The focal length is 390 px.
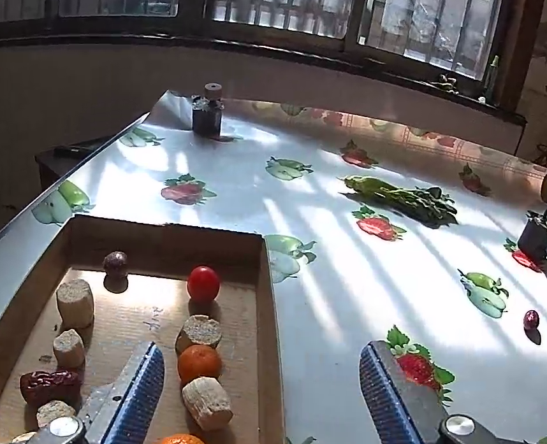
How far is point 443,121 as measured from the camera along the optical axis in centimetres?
135.3

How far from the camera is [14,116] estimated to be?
139.0cm

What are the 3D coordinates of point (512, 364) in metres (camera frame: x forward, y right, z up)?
(0.328, 0.247, -0.141)

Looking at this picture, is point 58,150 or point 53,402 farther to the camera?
point 58,150

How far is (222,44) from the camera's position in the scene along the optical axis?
1279 mm

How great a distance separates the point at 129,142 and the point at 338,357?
1.577 ft

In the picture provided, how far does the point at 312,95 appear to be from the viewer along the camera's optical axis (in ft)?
4.401

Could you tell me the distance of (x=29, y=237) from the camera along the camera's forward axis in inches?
13.71

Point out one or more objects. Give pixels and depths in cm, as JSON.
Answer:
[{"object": "cardboard tray", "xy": [274, 389], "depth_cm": 24.3}]

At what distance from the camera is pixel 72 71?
130.6 centimetres

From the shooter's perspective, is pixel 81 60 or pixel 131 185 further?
pixel 81 60

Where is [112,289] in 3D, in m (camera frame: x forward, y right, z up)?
(0.330, -0.146, -0.060)

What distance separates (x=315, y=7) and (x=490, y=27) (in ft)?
2.352

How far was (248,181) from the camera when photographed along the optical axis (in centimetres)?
57.2

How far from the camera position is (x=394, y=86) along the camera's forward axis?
4.277 ft

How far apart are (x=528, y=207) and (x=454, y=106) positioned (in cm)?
74.2

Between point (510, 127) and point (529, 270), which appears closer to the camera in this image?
point (529, 270)

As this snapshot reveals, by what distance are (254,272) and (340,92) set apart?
43.47 inches
